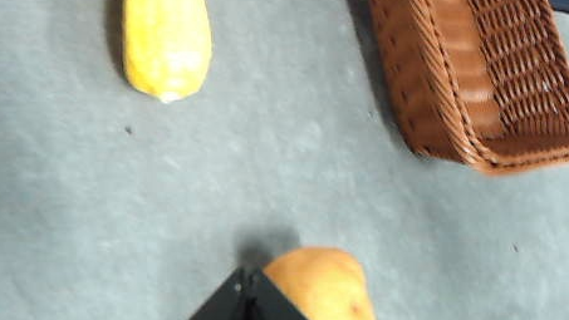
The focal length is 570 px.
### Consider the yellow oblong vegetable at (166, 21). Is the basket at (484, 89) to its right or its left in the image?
Right.

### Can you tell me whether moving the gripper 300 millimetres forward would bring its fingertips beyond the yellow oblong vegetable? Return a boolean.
True

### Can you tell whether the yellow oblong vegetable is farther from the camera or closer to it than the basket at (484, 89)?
Closer.

